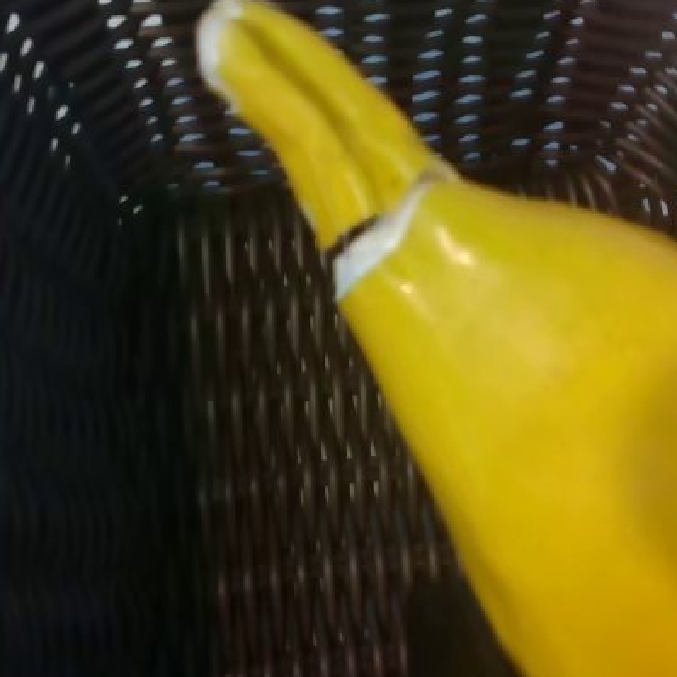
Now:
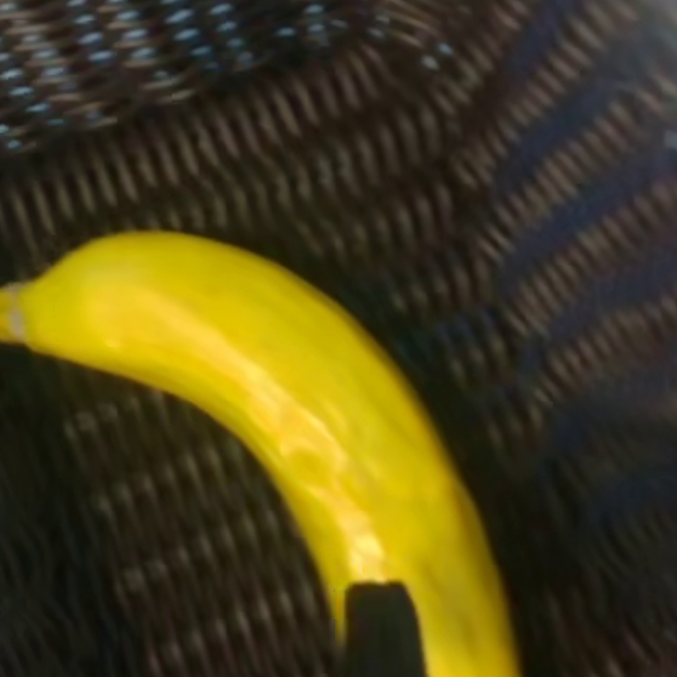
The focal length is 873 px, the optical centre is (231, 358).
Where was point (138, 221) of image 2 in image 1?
[324, 293]
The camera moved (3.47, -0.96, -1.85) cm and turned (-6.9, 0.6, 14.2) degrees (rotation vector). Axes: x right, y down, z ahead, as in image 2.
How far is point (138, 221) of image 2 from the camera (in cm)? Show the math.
Same point in image 1: (324, 293)
Lens distortion: small
Corrected for the turn = (324, 293) rotated by (6.9, -0.6, -14.2) degrees = (284, 167)
Disparity in x = 284 - 138 = 146 px
Pixels from centre = 284 - 231 = 53 px
Depth = (focal length * move right - pixels from centre * move ahead) / disparity = (873 * 3.47 - 53 * (-1.85)) / 146 = (3029.31 - (-98.05)) / 146 = 3127.36 / 146 = 21.4 cm
